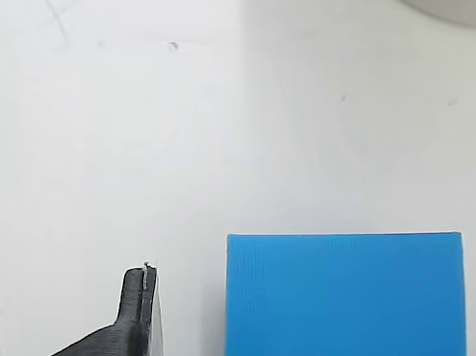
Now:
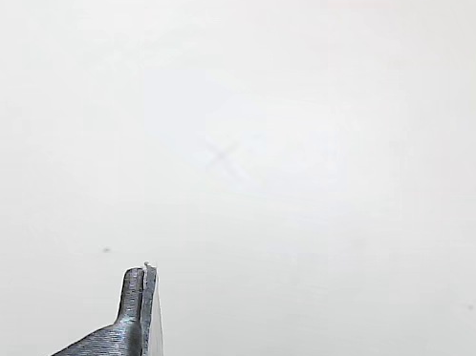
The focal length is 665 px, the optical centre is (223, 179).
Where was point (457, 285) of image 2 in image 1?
out of view
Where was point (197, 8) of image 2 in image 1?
out of view
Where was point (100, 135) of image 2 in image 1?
out of view
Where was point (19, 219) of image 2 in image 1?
out of view
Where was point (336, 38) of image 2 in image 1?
out of view
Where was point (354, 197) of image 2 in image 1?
out of view
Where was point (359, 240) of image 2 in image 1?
out of view
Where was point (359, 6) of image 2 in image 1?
out of view
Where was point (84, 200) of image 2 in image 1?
out of view
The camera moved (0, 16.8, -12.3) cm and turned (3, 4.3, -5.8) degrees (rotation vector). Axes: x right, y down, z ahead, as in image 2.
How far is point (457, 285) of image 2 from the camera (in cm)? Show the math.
Same point in image 1: out of view, so can't triangulate
Estimated depth ≈ 22.4 cm
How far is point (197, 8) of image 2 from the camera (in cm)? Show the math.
Same point in image 1: out of view, so can't triangulate
Estimated depth ≈ 26.6 cm
